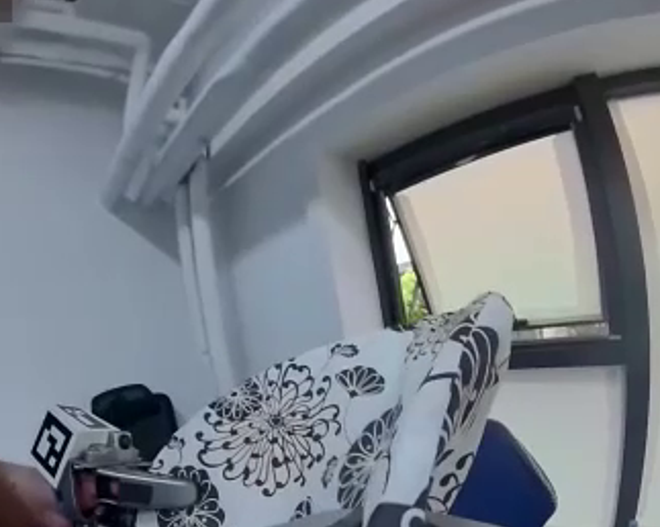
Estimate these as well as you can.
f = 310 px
Determine whether point <231, 299> or point <595, 276> is closer to the camera.
=> point <595, 276>
How far away from the viewer does point <589, 282> sit? Measure in cm. Just the number.
=> 59
How far does point <268, 188> lie from the point of view of this shot? Measure in cm. Just the number.
=> 121
